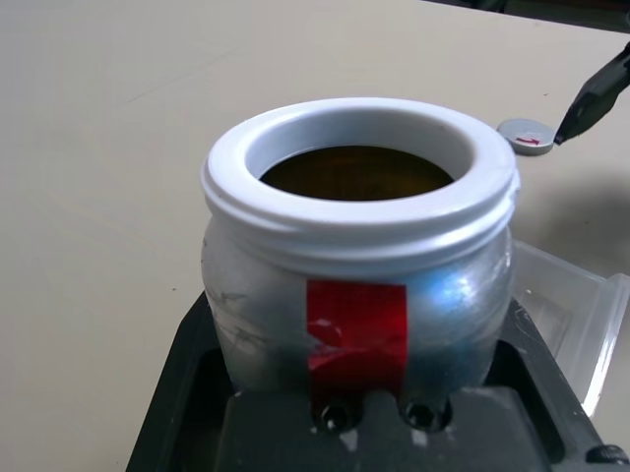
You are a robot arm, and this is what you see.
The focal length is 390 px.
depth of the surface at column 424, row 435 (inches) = 2
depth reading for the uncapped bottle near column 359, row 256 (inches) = 2
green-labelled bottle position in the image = No green-labelled bottle in this image
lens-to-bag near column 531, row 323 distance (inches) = Bag not found
